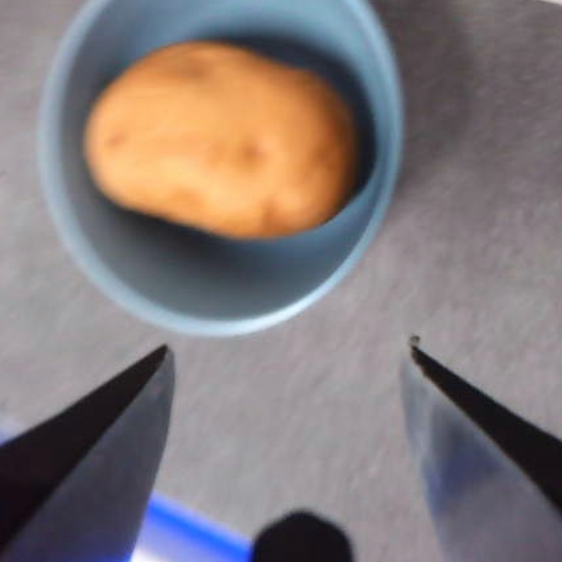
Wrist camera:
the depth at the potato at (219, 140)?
It's 17.6cm away.
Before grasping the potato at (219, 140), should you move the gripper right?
no
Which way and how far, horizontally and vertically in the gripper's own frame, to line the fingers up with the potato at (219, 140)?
Shift 2.2cm left and 3.8cm up.
